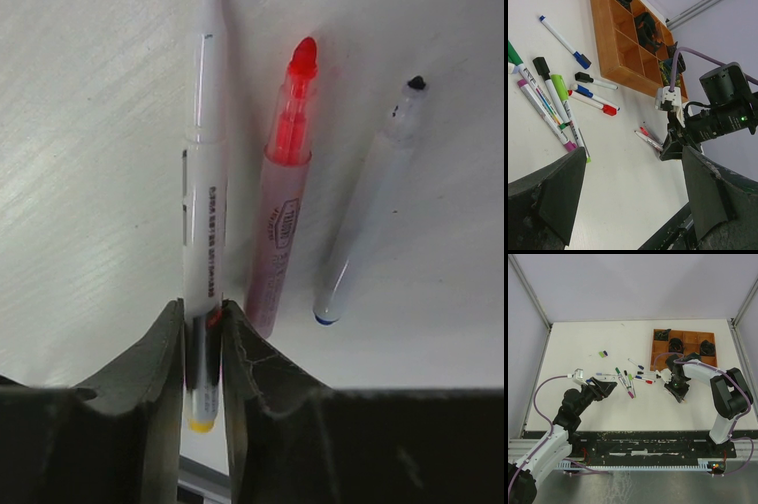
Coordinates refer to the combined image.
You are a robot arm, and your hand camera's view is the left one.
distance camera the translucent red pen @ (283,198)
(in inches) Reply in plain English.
From the viewpoint of this photo, the translucent red pen @ (283,198) is 4.3 in away.

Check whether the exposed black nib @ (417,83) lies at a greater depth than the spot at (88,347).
No

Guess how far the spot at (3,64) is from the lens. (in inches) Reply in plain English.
Along the camera's viewing axis, the spot at (3,64) is 3.7 in out.

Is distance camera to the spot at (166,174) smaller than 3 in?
No

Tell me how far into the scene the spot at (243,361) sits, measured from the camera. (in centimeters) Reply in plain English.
The spot at (243,361) sits 9.2 cm from the camera.

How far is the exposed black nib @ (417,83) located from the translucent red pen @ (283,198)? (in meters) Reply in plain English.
The distance of the exposed black nib @ (417,83) from the translucent red pen @ (283,198) is about 0.037 m.

